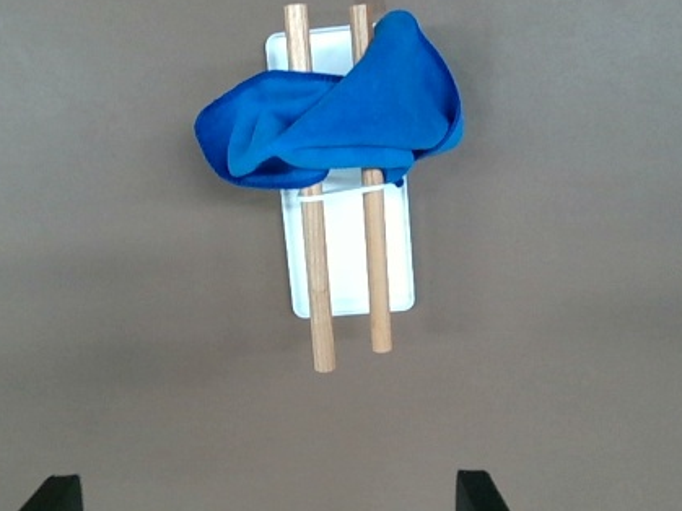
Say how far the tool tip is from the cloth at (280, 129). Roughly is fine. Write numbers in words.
Twenty-four centimetres
